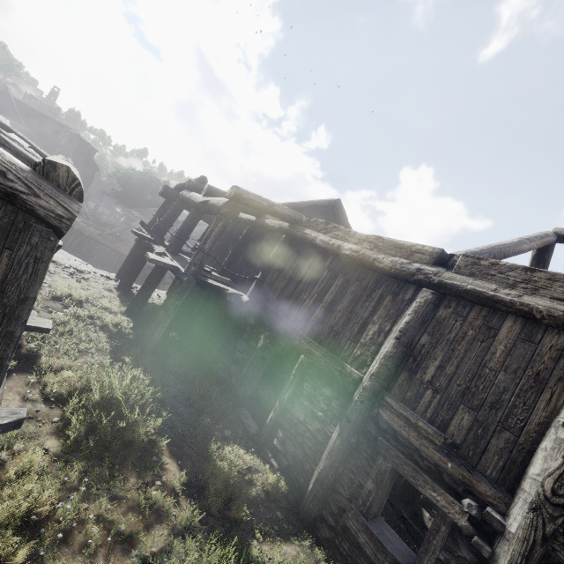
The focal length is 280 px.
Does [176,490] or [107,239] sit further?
[107,239]

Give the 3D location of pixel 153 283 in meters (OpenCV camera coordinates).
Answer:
(-4.26, 0.04, 9.38)

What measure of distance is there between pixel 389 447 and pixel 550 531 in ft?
6.18

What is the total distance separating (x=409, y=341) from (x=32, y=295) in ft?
17.9

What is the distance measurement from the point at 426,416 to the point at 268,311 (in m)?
4.62

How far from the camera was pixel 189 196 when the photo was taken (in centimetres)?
1004

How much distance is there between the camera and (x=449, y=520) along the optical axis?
3.78m

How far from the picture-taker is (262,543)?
4.16 m

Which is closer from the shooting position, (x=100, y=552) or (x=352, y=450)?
(x=100, y=552)

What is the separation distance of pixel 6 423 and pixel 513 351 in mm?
6696

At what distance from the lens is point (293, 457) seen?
5688 mm

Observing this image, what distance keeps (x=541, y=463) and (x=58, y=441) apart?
626cm

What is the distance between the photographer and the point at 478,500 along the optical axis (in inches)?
147

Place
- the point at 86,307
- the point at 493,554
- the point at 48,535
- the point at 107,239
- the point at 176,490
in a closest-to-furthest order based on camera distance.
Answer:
the point at 48,535 < the point at 493,554 < the point at 176,490 < the point at 86,307 < the point at 107,239

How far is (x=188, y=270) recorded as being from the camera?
7.52 metres

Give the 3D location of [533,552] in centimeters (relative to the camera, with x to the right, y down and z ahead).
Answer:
(284, 305, 319)

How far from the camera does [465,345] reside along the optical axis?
4520mm

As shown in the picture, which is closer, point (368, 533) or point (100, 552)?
point (100, 552)

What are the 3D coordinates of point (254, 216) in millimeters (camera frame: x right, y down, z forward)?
(-1046, -2474, 10625)

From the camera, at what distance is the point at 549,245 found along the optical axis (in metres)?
8.33

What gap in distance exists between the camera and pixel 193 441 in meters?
5.43

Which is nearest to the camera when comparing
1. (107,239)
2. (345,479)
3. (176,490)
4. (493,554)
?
(493,554)

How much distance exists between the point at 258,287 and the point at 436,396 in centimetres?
560
